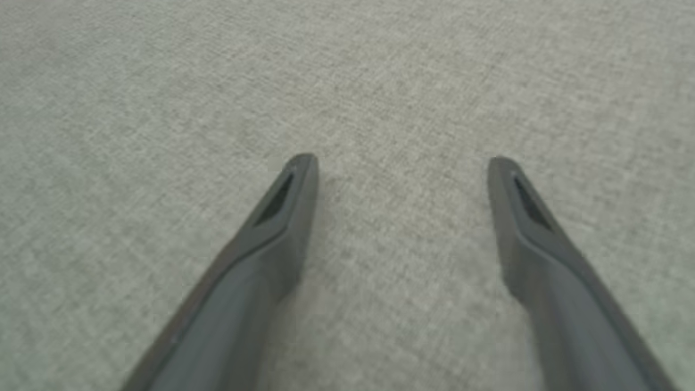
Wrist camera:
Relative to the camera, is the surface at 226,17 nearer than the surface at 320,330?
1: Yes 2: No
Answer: 2
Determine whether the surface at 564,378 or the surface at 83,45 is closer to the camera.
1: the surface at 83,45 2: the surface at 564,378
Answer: 2
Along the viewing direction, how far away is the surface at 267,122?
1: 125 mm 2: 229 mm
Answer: 1
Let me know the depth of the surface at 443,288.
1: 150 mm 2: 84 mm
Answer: 2
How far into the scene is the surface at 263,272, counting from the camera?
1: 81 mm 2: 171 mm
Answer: 1
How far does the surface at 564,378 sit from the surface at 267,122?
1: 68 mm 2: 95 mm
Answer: 2
